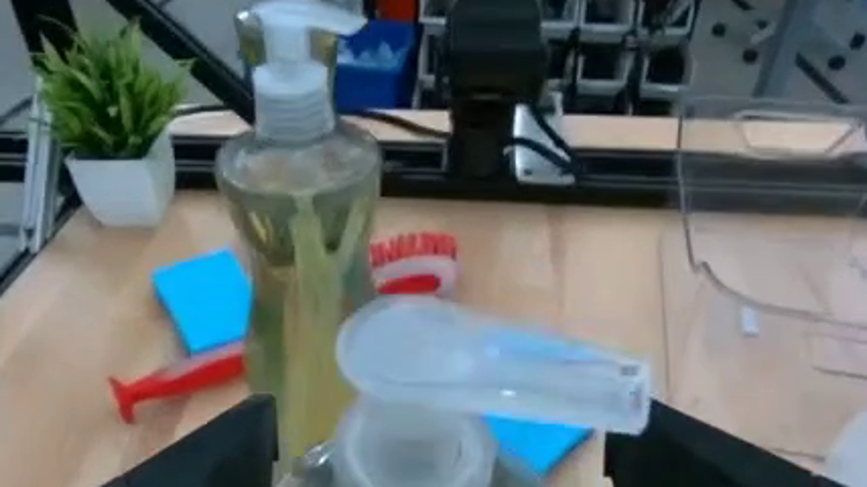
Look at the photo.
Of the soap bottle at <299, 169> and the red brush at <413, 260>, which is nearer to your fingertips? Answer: the soap bottle
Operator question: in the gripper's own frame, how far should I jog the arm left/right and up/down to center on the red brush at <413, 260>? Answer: right: 1.8 cm and down: 8.0 cm
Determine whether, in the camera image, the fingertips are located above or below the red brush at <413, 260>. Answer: below
